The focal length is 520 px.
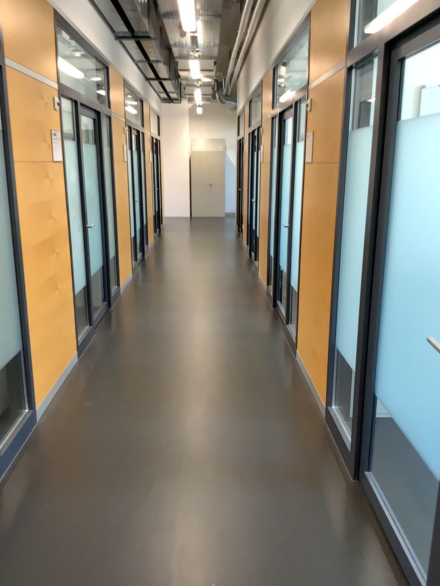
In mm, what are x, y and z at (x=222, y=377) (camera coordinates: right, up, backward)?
(21, -624, -3867)

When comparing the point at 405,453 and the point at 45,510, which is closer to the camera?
the point at 45,510

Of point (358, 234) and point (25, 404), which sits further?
point (25, 404)

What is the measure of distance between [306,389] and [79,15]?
139 inches

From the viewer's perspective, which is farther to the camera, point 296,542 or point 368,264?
point 368,264

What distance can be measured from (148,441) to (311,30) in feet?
9.39

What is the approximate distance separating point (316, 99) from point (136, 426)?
7.69 feet

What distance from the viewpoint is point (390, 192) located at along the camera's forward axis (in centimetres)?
230

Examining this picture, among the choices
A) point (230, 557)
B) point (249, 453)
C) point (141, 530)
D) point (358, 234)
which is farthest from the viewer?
point (249, 453)

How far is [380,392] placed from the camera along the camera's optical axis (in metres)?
2.43

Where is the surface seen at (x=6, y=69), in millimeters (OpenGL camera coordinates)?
(-1144, 1194, -2787)

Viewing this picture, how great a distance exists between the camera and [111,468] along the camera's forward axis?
108 inches

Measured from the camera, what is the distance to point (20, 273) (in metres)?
2.90

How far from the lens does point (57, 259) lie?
3610mm

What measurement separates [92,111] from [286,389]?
3.15 metres

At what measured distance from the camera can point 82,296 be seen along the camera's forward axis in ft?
14.7

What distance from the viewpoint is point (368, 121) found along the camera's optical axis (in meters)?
2.50

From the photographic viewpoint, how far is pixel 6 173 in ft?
9.24

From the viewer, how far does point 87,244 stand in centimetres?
469

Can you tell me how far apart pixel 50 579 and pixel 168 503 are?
62cm

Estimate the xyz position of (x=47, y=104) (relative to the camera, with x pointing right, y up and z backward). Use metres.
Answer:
(-1.12, 1.23, -3.40)

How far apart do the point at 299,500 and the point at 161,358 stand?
6.55ft

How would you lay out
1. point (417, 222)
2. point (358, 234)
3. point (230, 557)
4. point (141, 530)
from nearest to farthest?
point (417, 222) → point (230, 557) → point (141, 530) → point (358, 234)
